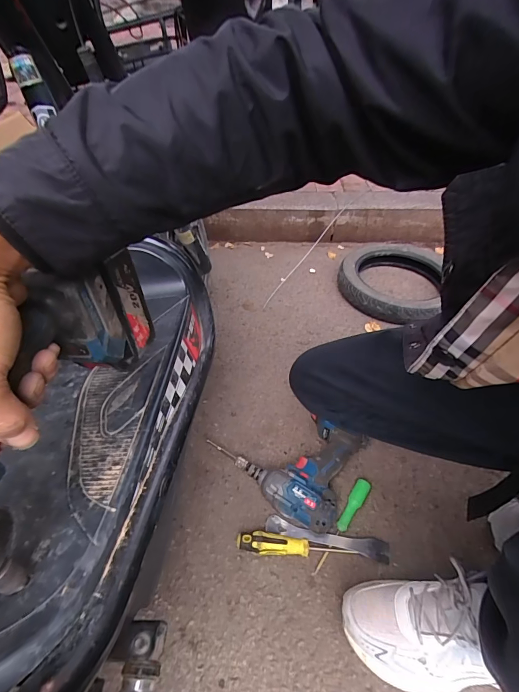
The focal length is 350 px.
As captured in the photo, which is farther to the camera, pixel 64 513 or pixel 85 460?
pixel 85 460

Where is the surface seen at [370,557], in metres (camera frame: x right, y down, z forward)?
(0.175, 0.332, 0.549)

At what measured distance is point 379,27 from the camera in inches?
7.10

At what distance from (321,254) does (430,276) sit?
36.6 centimetres

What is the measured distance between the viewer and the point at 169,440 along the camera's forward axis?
1.272 feet

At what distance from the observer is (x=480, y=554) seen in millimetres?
558

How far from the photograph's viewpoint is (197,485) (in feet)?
2.088

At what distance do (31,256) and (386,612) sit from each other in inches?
21.86

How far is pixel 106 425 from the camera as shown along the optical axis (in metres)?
0.379

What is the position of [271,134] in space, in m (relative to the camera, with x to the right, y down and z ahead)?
(0.008, -0.131, 0.216)

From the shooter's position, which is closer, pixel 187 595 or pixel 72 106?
pixel 72 106

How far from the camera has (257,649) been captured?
475mm

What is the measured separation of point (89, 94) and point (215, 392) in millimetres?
644

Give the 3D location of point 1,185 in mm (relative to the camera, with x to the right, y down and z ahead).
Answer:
(-128, -80, 174)

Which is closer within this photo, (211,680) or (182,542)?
(211,680)

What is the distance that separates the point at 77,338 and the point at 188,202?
0.473ft

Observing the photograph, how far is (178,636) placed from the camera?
483mm

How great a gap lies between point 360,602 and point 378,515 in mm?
162

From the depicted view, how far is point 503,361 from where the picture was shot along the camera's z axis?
182mm

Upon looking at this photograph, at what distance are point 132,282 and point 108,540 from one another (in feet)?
0.709

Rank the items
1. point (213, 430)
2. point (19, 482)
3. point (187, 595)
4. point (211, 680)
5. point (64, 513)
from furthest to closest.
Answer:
point (213, 430) > point (187, 595) > point (211, 680) > point (19, 482) > point (64, 513)

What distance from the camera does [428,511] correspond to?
608 mm

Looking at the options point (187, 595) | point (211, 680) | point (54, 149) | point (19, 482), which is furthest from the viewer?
point (187, 595)
